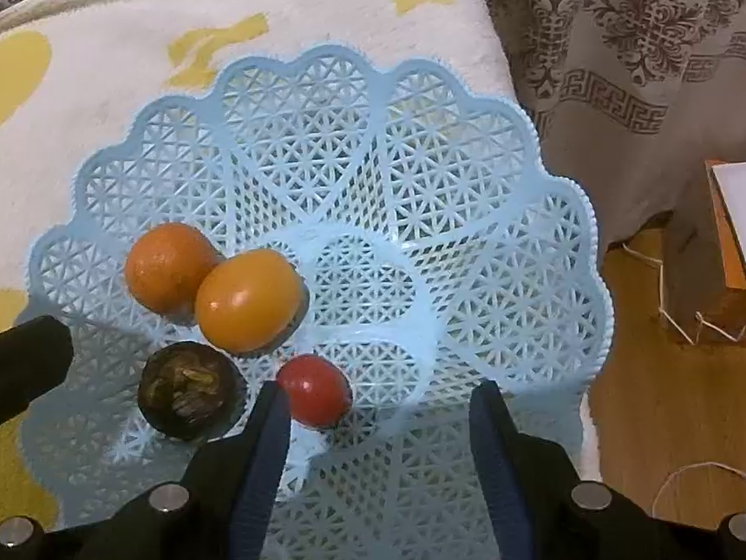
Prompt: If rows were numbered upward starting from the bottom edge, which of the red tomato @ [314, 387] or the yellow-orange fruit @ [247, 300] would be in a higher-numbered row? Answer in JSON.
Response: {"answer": "the yellow-orange fruit"}

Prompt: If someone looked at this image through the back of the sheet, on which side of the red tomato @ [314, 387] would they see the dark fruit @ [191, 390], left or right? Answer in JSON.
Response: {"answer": "right"}

